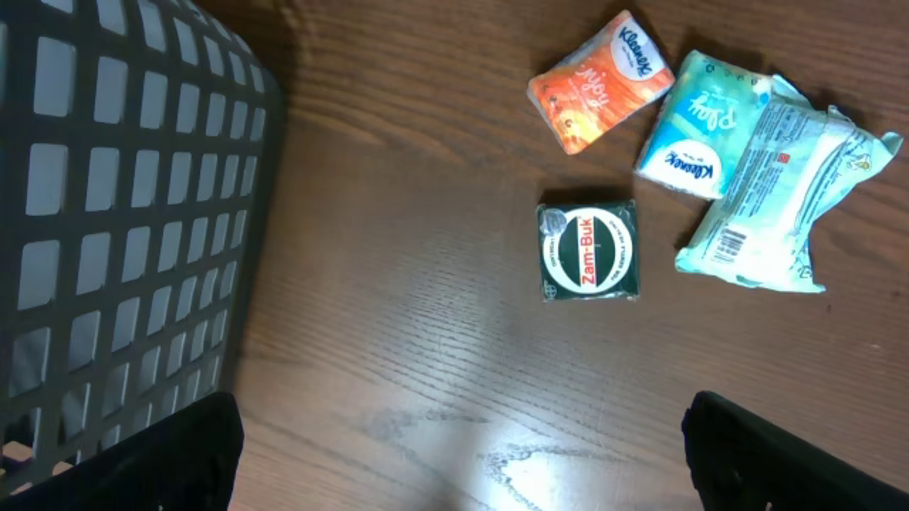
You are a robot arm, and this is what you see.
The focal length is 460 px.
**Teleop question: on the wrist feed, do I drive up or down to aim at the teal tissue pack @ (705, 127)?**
up

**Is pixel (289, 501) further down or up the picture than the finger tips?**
down

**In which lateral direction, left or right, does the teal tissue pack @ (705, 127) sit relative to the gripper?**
right

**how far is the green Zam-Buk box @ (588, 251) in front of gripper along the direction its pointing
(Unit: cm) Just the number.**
19.5

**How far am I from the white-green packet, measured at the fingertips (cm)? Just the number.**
25.5

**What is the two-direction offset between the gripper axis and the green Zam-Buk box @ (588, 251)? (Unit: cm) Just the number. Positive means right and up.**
+8.3, -5.5

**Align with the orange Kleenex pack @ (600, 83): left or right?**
right

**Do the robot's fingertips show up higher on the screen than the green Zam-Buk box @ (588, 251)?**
no

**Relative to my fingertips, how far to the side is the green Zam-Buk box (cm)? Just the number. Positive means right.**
+8.3

